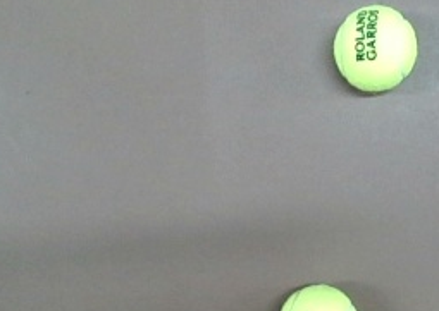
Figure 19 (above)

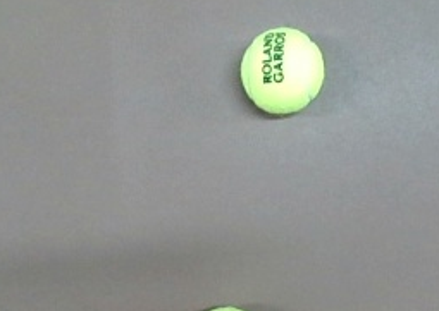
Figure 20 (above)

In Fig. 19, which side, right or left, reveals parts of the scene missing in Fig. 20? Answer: Left.
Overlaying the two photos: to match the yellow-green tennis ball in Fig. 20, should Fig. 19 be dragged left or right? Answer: Left.
